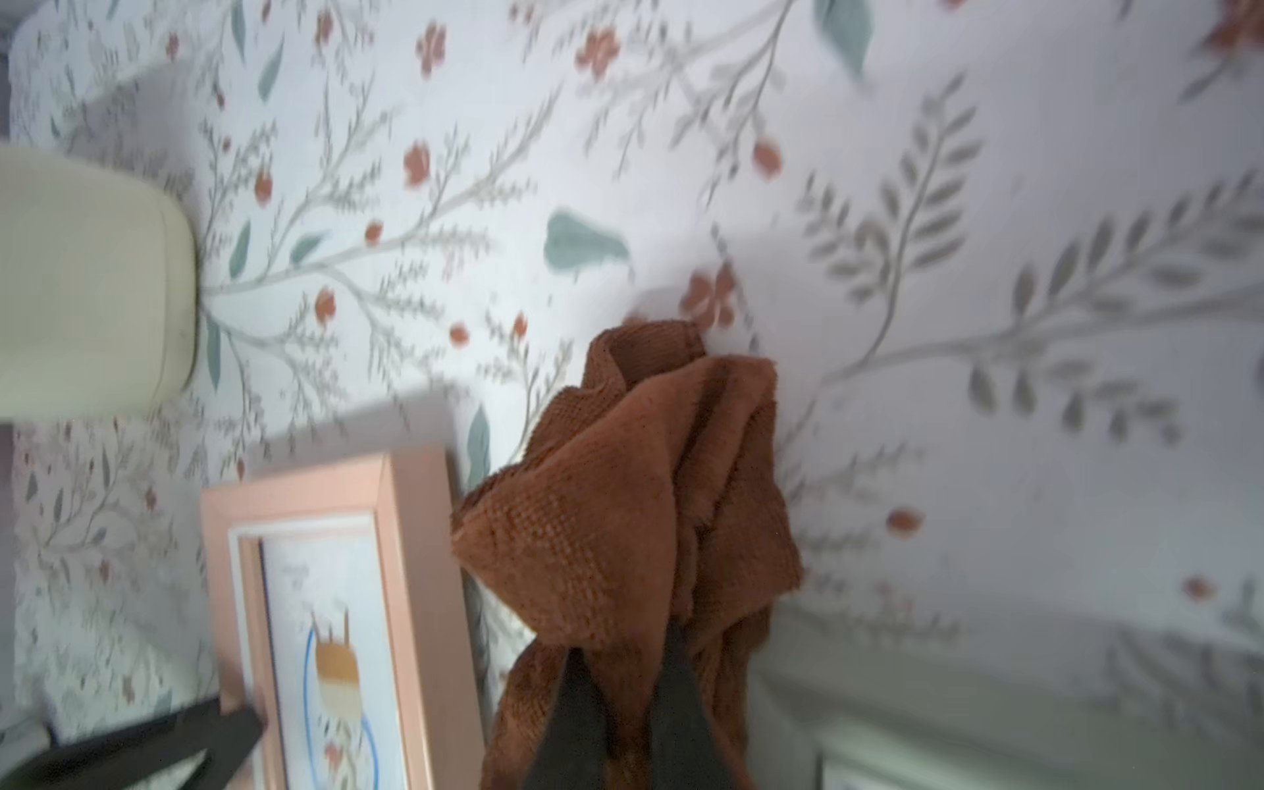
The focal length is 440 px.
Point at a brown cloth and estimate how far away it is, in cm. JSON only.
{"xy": [634, 528], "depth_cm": 7.7}
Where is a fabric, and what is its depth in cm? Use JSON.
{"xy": [454, 179], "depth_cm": 16.4}
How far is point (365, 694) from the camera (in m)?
0.159
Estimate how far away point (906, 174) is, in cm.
10.4
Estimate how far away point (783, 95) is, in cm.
11.5
